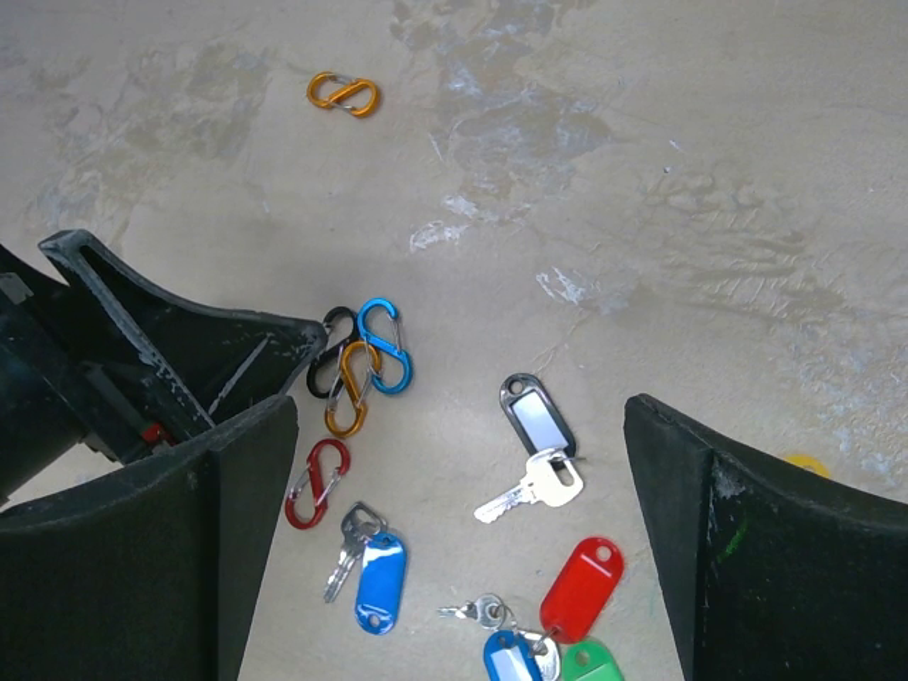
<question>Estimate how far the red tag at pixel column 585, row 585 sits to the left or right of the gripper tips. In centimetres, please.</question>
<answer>5.3 right</answer>
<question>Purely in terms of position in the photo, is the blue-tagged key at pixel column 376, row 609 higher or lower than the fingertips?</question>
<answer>lower</answer>
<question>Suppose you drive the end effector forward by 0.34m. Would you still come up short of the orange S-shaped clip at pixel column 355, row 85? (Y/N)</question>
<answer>N</answer>
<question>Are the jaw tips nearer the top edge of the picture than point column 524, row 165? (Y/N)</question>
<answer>N</answer>
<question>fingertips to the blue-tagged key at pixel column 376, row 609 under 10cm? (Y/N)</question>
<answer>N</answer>
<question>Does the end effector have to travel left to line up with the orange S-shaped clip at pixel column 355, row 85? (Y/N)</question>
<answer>Y</answer>
